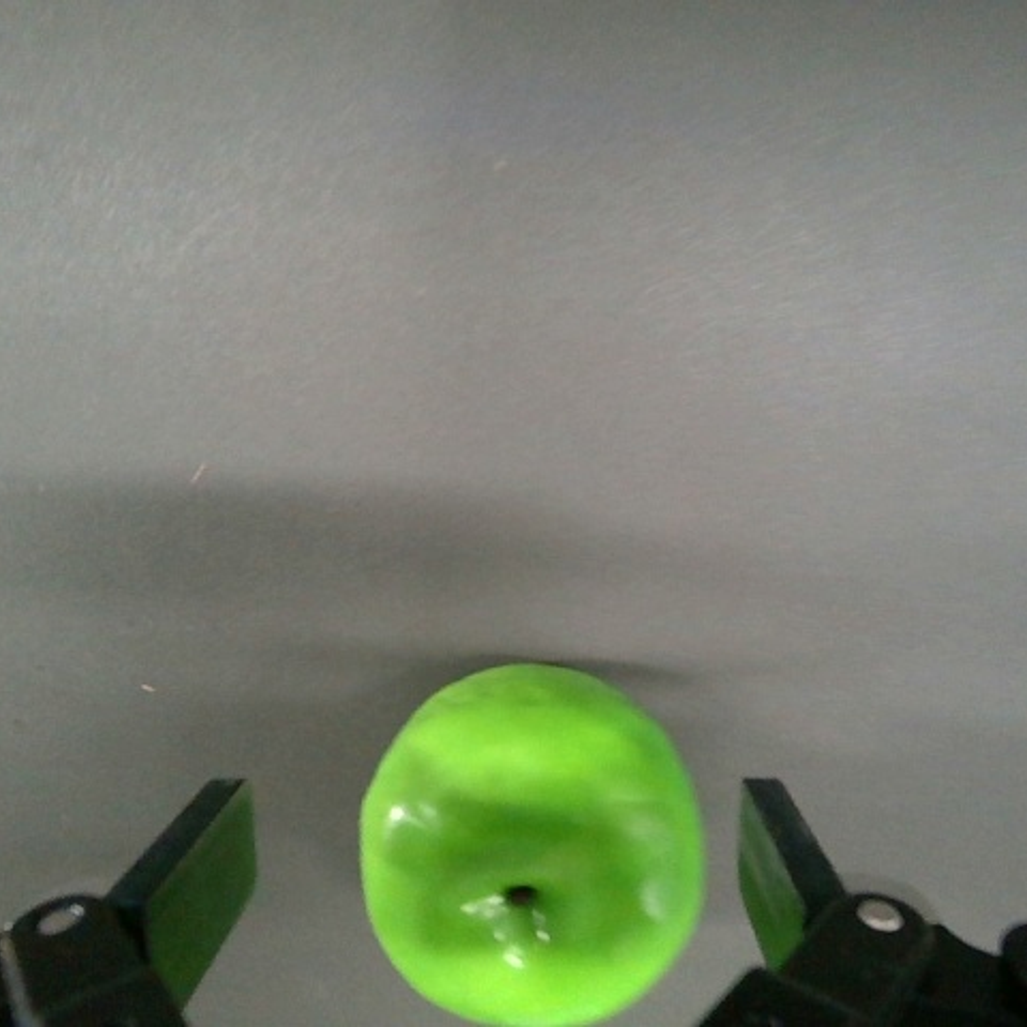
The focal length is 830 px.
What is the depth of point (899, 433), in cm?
21.7
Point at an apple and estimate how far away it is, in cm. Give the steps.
Location: (535, 833)
Endpoints: (362, 845), (702, 845)
Size in the image = 702 - 362 = 340 px
True size ~ 7.1 cm
Distance = focal length * true size / size in the image = 830 * 7.1 / 340 = 17.3 cm
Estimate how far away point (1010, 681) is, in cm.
22.7
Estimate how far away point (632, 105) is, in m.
0.20
